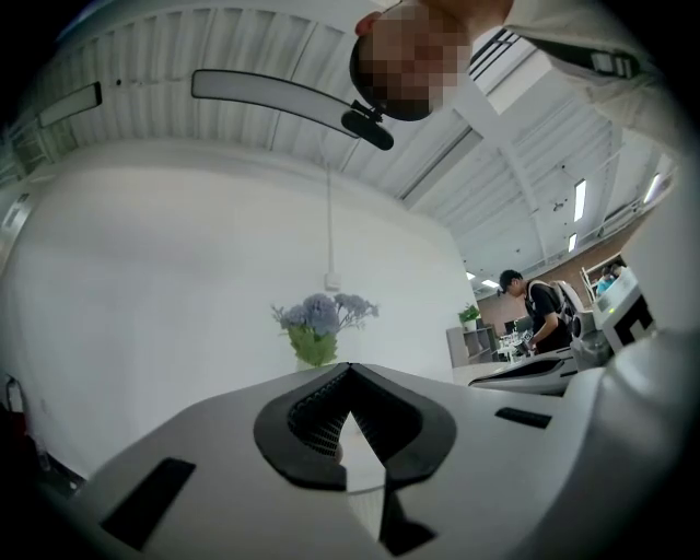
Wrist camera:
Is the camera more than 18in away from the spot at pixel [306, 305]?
No.

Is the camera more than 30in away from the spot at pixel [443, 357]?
Yes.

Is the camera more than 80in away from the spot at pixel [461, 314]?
No.

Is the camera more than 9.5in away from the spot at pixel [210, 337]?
Yes.

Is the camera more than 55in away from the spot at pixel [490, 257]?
Yes.

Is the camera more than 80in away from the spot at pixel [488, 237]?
Yes.

